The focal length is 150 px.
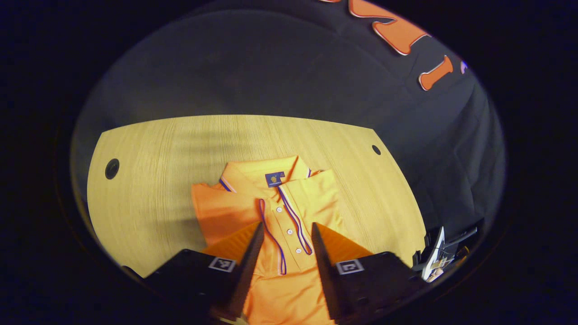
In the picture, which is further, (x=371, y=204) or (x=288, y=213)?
(x=371, y=204)

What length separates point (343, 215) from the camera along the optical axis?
0.280 meters

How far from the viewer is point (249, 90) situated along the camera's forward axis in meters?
0.278

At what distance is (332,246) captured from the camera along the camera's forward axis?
0.097 m

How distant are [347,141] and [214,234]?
474 millimetres

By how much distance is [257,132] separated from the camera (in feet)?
1.115

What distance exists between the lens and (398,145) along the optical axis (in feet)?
1.806

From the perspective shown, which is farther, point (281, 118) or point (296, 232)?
point (281, 118)

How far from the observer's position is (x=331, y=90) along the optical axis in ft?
1.072

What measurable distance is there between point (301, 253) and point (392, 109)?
65.6 cm

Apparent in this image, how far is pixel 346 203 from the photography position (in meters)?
0.303

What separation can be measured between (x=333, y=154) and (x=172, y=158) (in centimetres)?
39.6

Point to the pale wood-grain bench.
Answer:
(148, 180)

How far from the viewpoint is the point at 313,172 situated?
32.0 cm

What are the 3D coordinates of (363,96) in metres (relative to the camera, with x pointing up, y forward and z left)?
(0.247, 0.365, -0.237)

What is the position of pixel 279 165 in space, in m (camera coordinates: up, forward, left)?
(0.000, 0.290, 0.018)

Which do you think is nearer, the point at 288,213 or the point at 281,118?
the point at 288,213

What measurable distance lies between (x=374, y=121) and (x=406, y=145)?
0.681 ft
